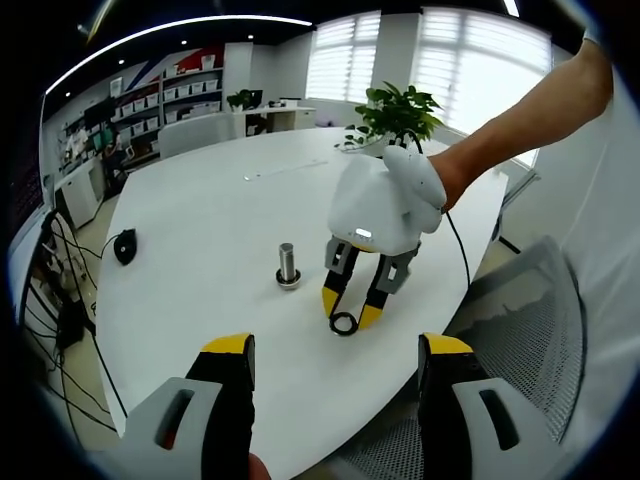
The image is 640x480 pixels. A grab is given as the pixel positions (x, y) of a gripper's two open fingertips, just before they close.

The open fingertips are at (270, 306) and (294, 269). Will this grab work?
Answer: No

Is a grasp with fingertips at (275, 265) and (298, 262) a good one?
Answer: Yes

